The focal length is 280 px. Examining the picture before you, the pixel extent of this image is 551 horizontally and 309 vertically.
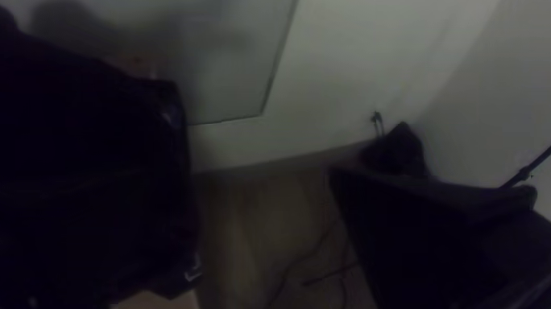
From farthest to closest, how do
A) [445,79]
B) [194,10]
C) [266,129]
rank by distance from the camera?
1. [445,79]
2. [266,129]
3. [194,10]

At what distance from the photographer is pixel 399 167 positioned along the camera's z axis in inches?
52.08

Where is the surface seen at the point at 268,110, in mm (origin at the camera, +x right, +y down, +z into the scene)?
(-21, -136, 851)

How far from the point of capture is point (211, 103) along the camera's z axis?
72.9 centimetres

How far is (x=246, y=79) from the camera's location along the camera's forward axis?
2.271 ft

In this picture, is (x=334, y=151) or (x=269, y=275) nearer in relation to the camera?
(x=269, y=275)

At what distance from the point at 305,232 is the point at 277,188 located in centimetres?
25.6

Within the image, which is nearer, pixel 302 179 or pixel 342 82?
pixel 342 82

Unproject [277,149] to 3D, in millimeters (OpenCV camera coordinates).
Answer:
(8, -21, 1105)

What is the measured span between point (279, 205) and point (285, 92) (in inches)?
26.53

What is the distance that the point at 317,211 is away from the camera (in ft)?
4.417

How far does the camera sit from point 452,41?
33.53 inches

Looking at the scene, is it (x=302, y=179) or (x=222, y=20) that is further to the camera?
(x=302, y=179)

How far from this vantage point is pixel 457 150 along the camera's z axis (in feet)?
3.851

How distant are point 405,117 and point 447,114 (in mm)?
226

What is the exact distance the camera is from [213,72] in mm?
632

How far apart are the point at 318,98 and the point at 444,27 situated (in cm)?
53.1

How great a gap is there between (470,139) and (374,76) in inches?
26.48

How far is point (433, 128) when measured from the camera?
1277 mm

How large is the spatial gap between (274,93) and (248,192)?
0.648 m

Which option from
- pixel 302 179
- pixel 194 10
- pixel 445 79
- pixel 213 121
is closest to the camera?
pixel 194 10

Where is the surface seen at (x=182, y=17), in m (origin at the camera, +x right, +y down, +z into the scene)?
(-0.180, -0.263, 0.467)

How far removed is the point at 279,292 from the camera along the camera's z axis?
112.8cm
